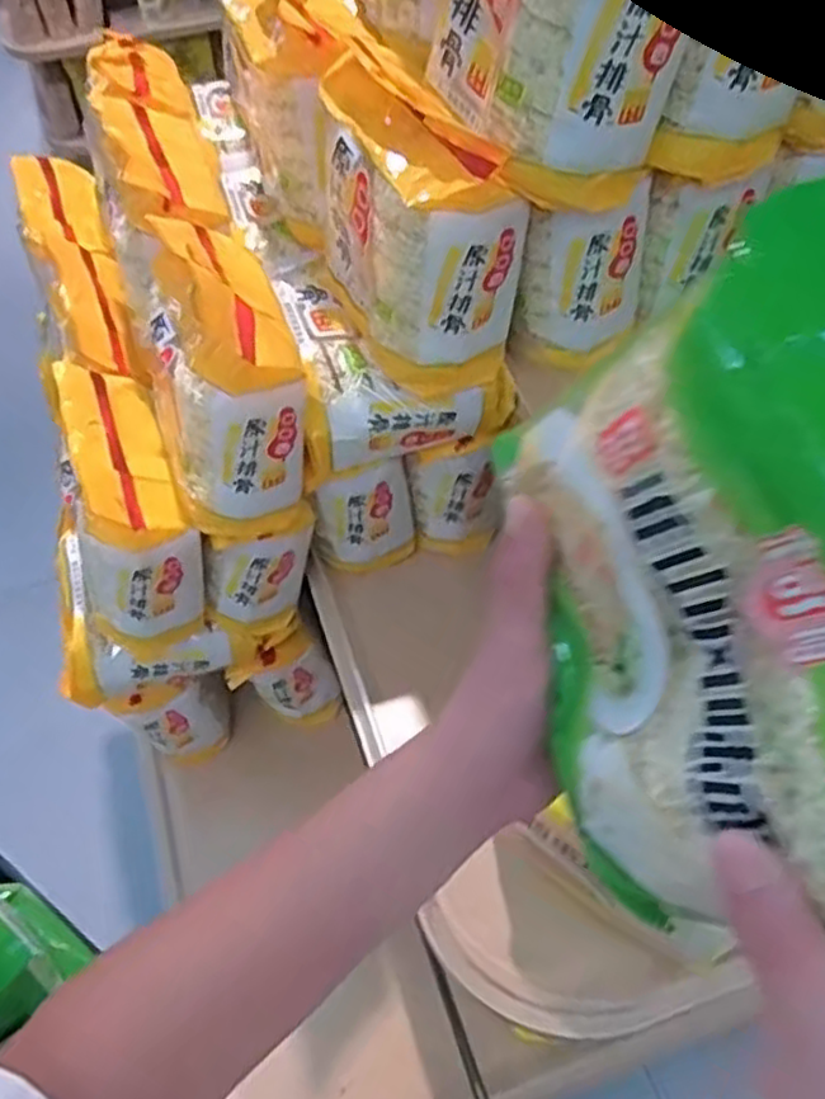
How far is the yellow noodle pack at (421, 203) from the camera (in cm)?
64.0
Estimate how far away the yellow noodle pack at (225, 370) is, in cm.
69.9
